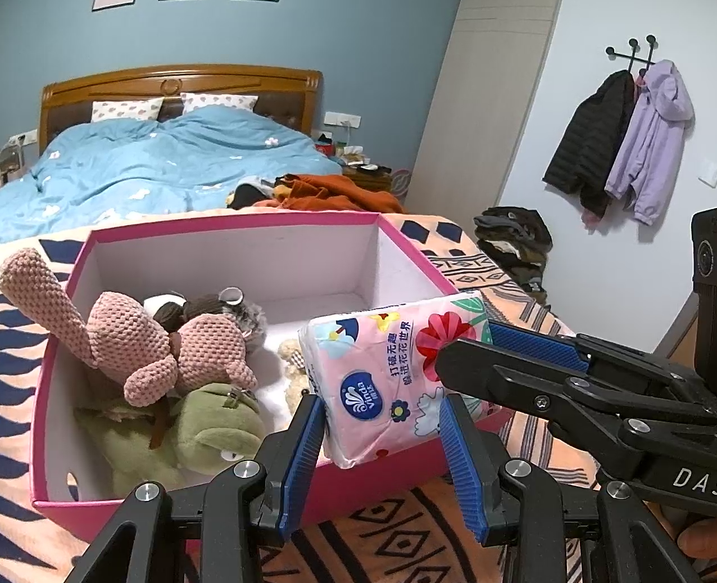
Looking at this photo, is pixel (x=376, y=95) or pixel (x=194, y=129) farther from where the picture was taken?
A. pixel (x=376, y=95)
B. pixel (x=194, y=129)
A
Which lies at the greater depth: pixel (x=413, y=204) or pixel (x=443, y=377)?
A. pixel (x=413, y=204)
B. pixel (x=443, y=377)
A
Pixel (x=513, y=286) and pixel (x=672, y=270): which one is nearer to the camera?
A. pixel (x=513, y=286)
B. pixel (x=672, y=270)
A
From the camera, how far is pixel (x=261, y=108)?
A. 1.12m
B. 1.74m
B
